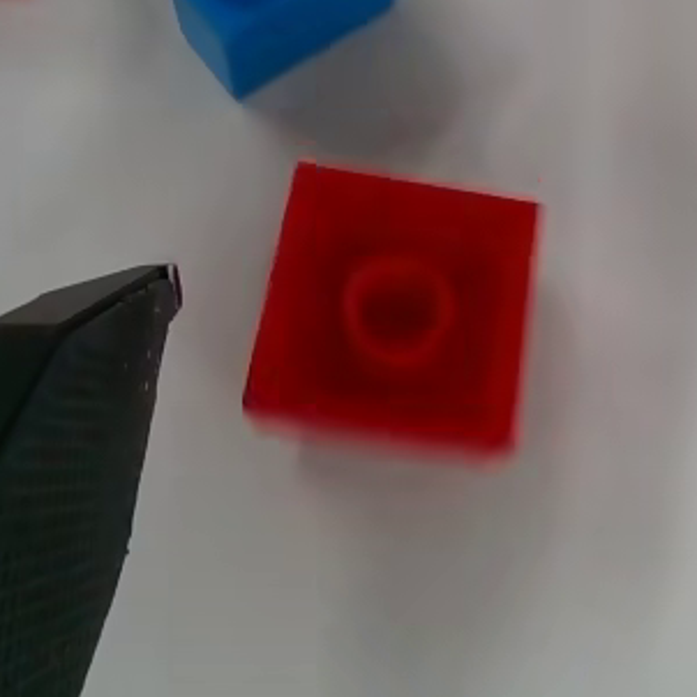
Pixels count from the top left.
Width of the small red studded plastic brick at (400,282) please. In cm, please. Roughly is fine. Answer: approximately 4 cm
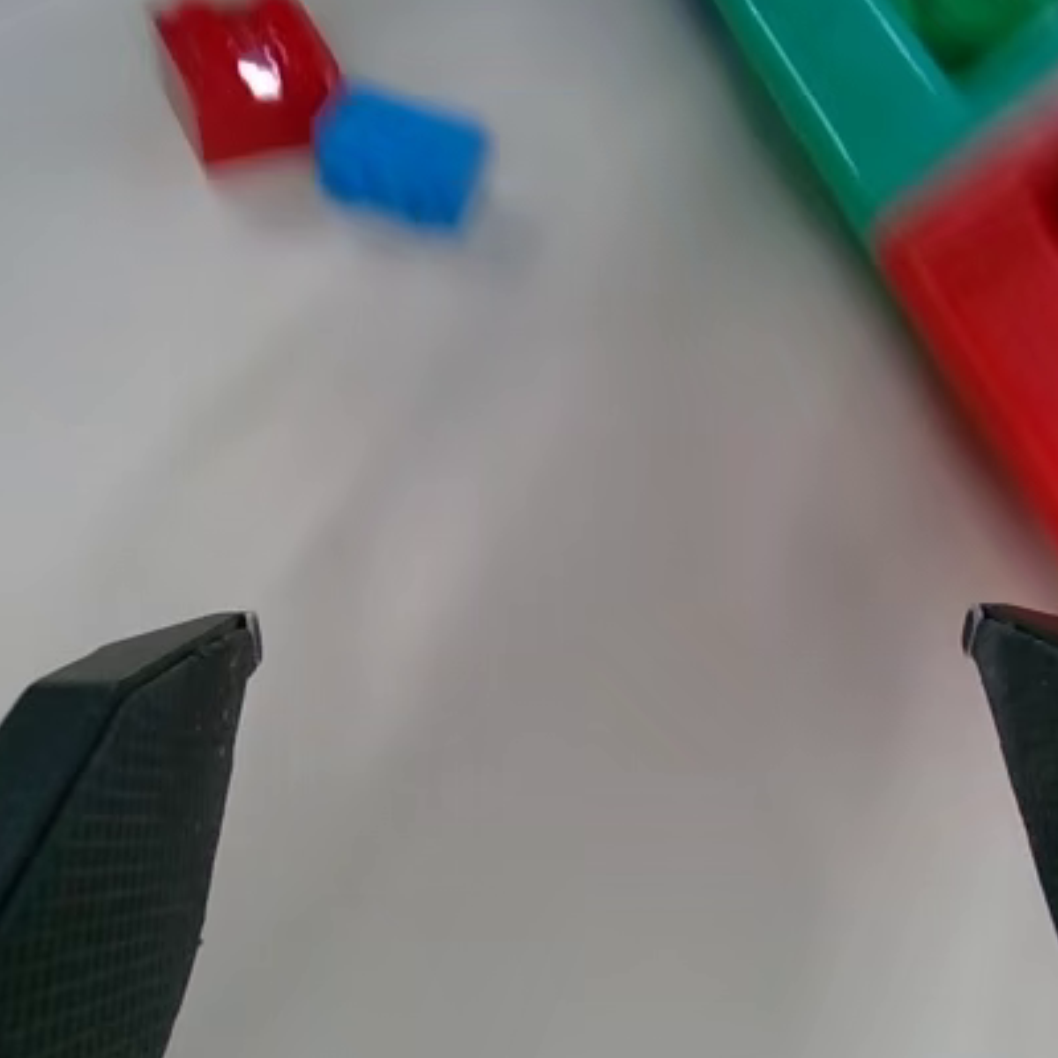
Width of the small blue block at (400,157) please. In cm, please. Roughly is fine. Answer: approximately 3 cm
